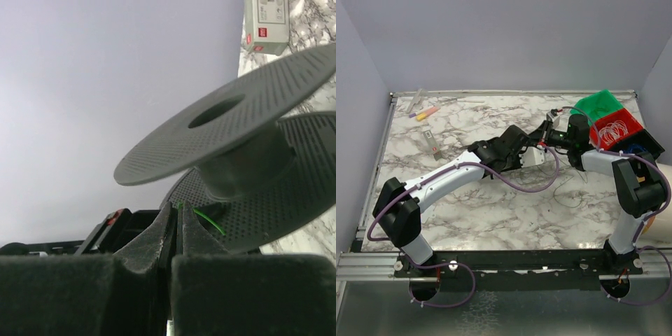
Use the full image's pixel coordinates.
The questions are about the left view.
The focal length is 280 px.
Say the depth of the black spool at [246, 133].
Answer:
Roughly 13.2 centimeters.
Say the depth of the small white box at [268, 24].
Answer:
Roughly 37.5 centimeters.
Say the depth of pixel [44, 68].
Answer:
Roughly 66.2 centimeters.
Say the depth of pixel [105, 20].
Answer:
Roughly 61.9 centimeters.
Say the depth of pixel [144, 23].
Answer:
Roughly 62.3 centimeters.
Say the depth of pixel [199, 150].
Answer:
Roughly 15.2 centimeters.
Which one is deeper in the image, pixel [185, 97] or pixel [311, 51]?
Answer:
It's pixel [185, 97].
